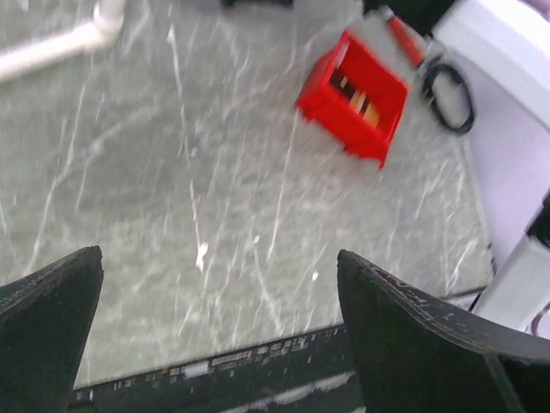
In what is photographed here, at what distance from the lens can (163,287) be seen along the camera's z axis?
18.90 inches

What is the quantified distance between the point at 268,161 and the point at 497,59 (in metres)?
0.312

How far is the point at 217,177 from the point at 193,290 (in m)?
0.150

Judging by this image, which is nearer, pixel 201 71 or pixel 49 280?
pixel 49 280

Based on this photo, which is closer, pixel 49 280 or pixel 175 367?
pixel 49 280

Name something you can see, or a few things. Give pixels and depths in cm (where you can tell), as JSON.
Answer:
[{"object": "credit cards", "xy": [369, 112]}, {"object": "red bin", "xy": [338, 129], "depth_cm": 64.5}, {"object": "desk", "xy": [117, 196], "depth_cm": 46.9}]

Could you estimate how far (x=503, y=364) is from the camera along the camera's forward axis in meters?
0.061

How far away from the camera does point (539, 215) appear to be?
397mm

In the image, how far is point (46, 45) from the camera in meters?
0.430

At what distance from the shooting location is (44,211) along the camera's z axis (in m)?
0.423

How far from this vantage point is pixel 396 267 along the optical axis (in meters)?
0.695

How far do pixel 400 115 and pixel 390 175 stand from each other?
3.91 inches

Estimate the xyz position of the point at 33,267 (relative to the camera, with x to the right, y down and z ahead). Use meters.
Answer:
(-0.253, 0.064, 0.408)

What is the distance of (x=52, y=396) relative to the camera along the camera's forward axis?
10.4cm

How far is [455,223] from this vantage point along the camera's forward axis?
2.615 ft

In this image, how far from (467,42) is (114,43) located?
39.2 cm

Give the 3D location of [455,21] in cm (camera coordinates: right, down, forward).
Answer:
(14.5, -15.0, 35.0)
